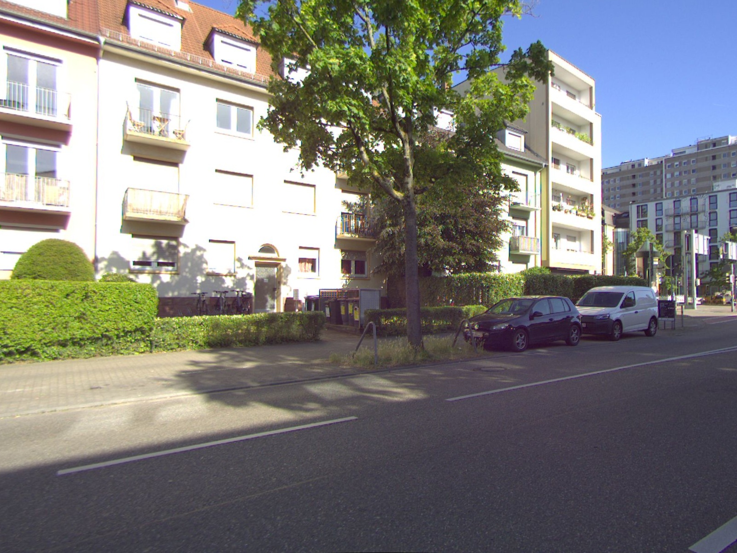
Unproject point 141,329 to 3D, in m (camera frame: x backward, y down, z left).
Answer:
(-11.69, 1.29, 5.72)

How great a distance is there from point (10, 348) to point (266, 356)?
17.5 ft

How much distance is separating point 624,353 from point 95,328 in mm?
12543

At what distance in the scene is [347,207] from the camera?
23.8 m

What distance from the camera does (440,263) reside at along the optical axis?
2391 cm

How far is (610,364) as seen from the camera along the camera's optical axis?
30.1 feet

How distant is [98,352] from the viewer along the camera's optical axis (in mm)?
10938

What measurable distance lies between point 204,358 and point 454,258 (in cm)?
1225

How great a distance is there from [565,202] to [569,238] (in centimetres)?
280

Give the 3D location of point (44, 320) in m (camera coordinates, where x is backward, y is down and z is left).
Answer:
(-10.28, 0.94, 7.13)

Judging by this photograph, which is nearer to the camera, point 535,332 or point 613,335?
point 535,332

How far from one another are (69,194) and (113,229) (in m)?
1.80

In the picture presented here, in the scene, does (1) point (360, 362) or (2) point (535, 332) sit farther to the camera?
(2) point (535, 332)

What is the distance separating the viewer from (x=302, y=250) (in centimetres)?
2226

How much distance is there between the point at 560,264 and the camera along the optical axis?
111 ft

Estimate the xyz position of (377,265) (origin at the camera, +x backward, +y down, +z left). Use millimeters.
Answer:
(-24446, -568, -492)

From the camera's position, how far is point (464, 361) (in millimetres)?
9985

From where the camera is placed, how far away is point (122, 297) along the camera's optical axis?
10935 mm

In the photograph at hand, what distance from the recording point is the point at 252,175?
20.8m

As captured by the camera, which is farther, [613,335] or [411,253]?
[613,335]

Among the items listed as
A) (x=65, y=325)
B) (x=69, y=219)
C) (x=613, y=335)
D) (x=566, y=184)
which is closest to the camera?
(x=65, y=325)

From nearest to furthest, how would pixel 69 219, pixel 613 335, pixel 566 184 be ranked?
pixel 613 335 < pixel 69 219 < pixel 566 184

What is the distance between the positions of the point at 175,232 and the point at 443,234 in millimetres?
11475
